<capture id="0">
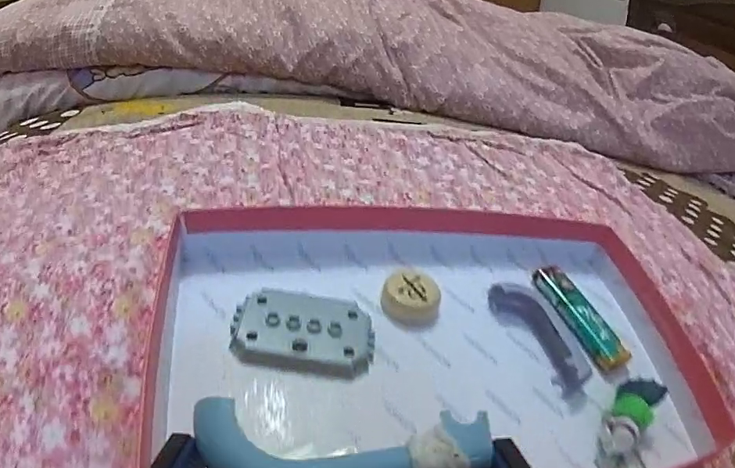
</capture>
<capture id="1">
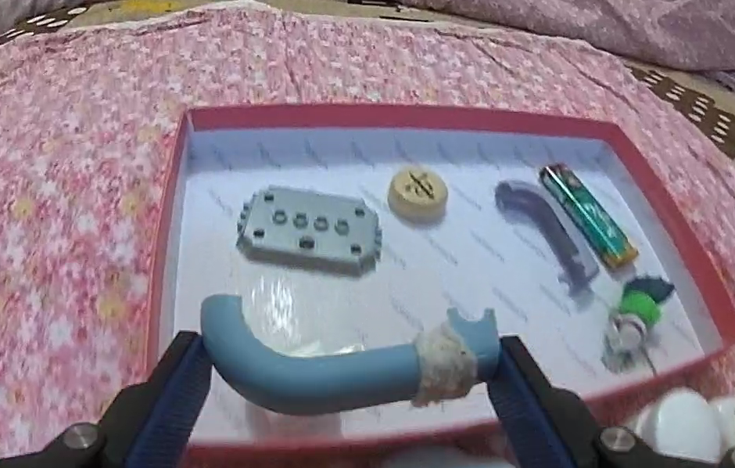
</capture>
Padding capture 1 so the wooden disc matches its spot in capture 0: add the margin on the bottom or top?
Top
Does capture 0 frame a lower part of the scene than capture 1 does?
No
